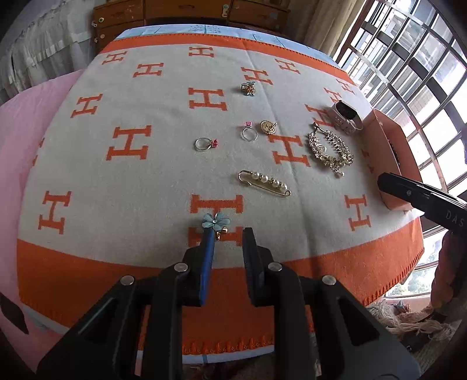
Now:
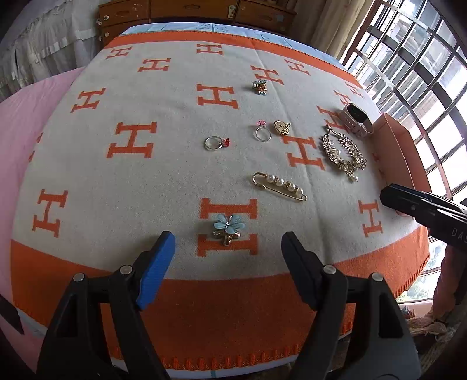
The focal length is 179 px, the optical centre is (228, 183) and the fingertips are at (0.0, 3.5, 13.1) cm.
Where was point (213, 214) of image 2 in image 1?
[202, 209]
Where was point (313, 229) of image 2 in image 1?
[297, 222]
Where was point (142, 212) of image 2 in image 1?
[139, 208]
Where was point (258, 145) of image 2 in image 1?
[245, 144]
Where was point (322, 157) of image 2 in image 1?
[308, 154]
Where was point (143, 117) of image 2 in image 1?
[139, 121]
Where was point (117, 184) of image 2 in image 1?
[116, 183]
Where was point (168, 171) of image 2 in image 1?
[162, 171]
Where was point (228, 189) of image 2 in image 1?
[216, 186]
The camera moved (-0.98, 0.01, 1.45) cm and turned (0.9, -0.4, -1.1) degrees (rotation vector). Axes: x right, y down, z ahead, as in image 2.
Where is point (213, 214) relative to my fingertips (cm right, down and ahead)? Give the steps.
Match in image 1: (202, 209)
Lens distortion: small
Corrected for the turn = (202, 209) rotated by (-0.9, 0.4, 1.1) degrees = (203, 211)
Parallax in x = 203 - 213 = -10 px
Pixels from centre = 203 - 228 = -25 px
Depth = (focal length * move right - pixels from centre * move ahead) / parallax = (179 * (-0.98) - (-25) * 1.45) / (-10) = (-175.42 - (-36.25)) / (-10) = -139.17 / (-10) = 13.9 cm
Right of the camera = (x - centre x) * depth / focal length = (213 - 228) * 13.9 / 179 = -1.2 cm
Down from the camera = (y - centre y) * depth / focal length = (214 - 183) * 13.9 / 179 = 2.4 cm
Offset = (right, down, depth) - fingertips = (-1.2, 2.4, 13.9) - (0.0, 3.5, 13.1) = (-1.2, -1.1, 0.8) cm
Would closing now pinch that exact spot? maybe
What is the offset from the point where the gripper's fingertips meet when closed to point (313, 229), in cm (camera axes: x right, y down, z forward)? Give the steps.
Match in image 1: (297, 222)
Lens distortion: too large to triangulate
Depth by eye ~ 14.4 cm
Right of the camera ~ 7.6 cm
Down from the camera ~ 4.1 cm
Offset = (right, down, depth) - fingertips = (7.6, 4.1, 14.4) - (0.0, 3.5, 13.1) = (7.6, 0.6, 1.3) cm
Would closing now pinch that exact spot? no
